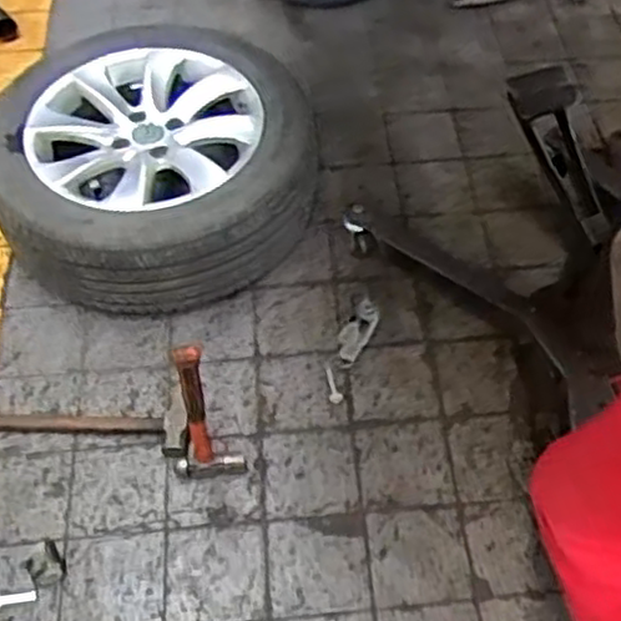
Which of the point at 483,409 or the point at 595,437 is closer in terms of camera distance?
the point at 595,437

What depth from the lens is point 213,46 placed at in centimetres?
165.7

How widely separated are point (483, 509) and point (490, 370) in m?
0.266

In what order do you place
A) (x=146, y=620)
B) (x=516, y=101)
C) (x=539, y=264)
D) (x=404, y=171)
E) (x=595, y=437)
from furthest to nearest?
(x=404, y=171) → (x=539, y=264) → (x=516, y=101) → (x=146, y=620) → (x=595, y=437)

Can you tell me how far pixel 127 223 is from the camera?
139.7 centimetres

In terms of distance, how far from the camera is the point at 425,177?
5.725 ft

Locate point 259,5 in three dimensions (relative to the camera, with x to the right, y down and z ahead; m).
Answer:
(-0.118, -0.720, 1.988)

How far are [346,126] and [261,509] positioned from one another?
35.14 inches

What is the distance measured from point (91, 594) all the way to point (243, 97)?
2.966 ft

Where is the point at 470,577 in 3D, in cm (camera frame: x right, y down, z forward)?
(24.2, 40.3, 123.7)

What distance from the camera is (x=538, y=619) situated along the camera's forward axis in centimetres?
119.9

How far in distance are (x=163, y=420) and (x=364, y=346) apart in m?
0.371

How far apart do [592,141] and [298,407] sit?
0.873 meters

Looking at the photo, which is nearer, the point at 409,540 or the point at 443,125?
the point at 409,540

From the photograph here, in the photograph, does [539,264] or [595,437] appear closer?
[595,437]

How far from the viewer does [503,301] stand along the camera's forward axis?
1450 millimetres

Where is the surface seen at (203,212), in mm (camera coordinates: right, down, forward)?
(-178, -164, 1408)

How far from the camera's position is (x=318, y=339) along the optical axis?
4.899ft

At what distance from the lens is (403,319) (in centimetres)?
151.7

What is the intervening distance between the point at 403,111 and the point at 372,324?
621 millimetres

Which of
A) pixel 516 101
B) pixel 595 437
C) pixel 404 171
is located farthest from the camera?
pixel 404 171

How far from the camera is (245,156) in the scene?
4.973 feet

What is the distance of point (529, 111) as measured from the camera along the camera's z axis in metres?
1.377
